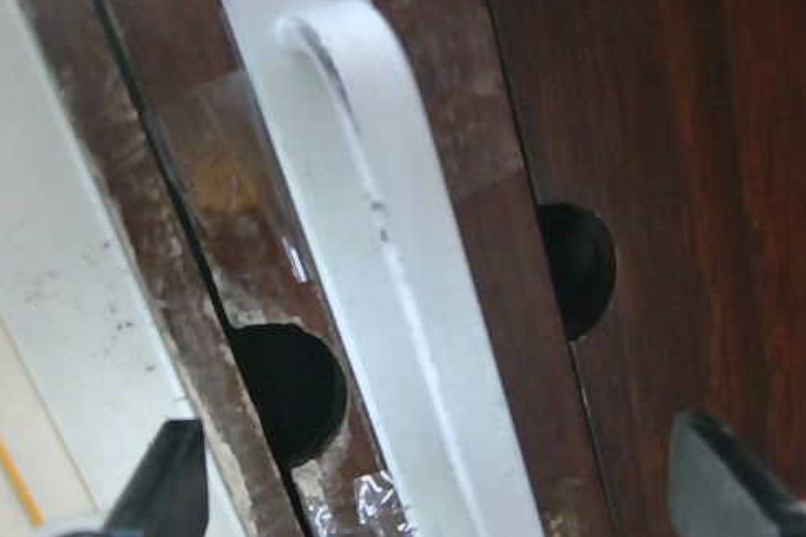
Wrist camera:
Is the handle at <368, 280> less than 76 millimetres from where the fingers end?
Yep
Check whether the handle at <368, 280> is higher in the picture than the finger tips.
Yep
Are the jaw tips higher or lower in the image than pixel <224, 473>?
Higher
